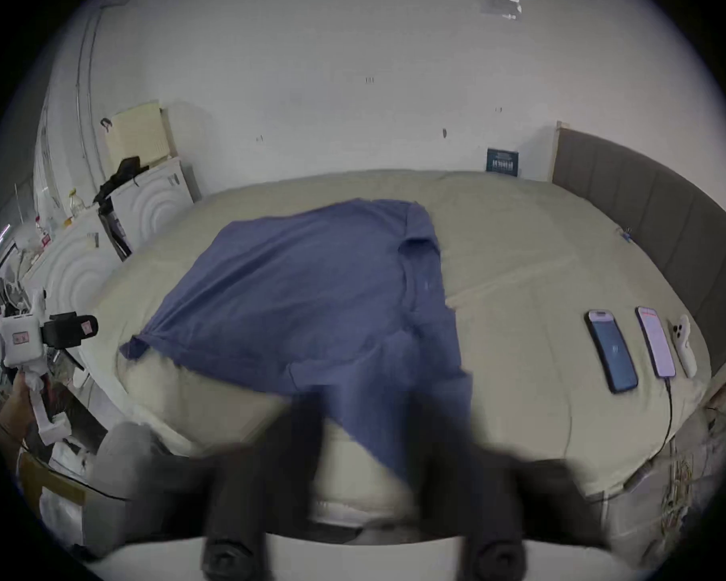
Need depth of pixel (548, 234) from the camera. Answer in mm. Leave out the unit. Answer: 415
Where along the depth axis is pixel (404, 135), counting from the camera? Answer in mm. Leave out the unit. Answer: 917
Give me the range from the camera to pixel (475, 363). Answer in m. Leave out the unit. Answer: 0.243
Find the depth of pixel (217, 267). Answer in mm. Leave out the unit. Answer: 457
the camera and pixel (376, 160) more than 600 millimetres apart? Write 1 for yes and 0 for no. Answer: 1
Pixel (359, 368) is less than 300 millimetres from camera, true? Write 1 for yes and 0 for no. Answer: 1
